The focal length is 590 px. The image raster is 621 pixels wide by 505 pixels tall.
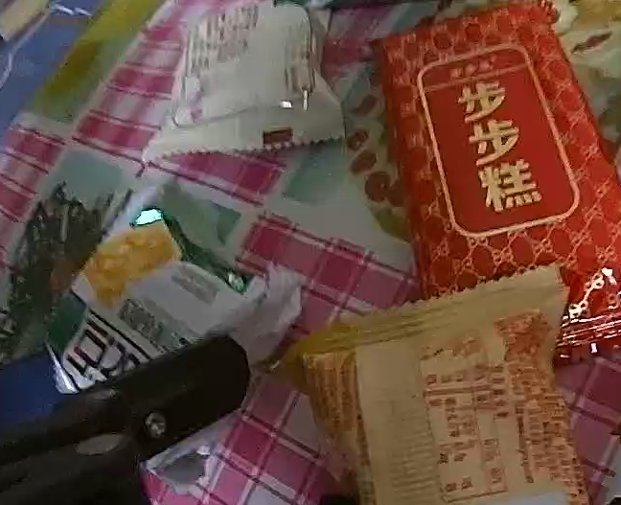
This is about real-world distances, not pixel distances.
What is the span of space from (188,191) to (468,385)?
13.4cm

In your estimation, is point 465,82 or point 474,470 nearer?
point 474,470

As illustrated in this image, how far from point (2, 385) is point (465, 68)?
0.160 m

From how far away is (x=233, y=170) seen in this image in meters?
0.197

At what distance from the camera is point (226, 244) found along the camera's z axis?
0.185 m

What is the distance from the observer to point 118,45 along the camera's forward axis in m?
0.270

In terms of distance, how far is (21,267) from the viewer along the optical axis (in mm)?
233

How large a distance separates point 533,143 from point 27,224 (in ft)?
0.686

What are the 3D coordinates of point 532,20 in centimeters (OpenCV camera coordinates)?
(6.1, -7.1, 15.8)

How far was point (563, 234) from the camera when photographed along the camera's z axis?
130 mm

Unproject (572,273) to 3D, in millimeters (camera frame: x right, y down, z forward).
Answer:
(59, 4, 125)

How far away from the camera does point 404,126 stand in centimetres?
16.0

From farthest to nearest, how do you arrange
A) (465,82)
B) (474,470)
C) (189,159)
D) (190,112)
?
(189,159), (190,112), (465,82), (474,470)

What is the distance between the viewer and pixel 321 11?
0.660 feet

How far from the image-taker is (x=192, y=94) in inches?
7.59

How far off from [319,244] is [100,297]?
6.5 cm

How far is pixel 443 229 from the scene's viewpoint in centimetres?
14.2

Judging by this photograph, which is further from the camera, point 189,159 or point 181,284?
point 189,159

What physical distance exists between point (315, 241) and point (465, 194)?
0.047m

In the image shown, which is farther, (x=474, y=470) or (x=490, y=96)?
(x=490, y=96)

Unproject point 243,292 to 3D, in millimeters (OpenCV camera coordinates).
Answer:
(-16, 9, 142)

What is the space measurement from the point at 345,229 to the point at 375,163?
0.074 ft

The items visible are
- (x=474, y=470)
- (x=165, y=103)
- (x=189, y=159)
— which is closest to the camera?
(x=474, y=470)
